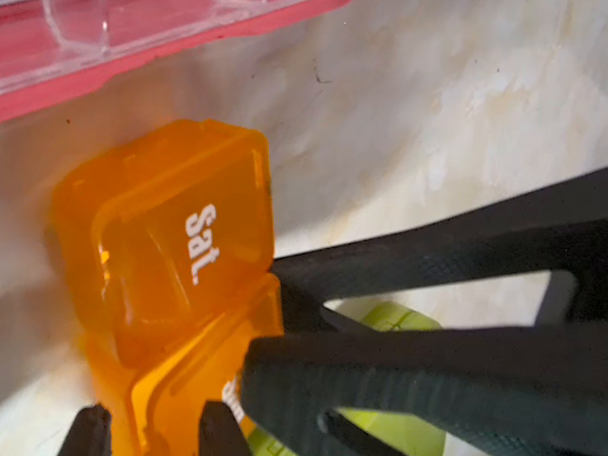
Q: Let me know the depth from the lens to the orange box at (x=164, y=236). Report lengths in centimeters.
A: 9.5
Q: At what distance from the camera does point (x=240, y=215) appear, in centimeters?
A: 11.0
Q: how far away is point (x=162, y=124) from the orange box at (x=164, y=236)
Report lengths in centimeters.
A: 2.8
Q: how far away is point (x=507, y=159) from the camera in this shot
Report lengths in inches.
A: 11.6
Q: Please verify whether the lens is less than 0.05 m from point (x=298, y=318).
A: no
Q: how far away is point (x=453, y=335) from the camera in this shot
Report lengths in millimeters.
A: 107
